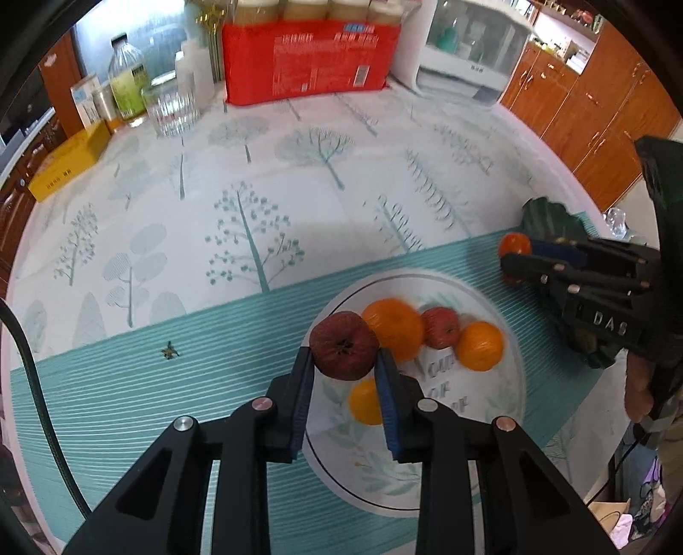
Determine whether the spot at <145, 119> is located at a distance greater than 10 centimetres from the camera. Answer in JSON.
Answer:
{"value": true}
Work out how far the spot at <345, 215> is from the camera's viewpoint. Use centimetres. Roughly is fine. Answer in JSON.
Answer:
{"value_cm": 24}
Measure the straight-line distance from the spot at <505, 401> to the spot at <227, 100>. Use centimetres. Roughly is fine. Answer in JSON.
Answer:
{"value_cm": 55}
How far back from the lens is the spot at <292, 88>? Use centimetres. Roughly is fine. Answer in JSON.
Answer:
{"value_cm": 31}
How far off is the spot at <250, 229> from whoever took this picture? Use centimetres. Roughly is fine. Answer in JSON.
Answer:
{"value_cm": 22}
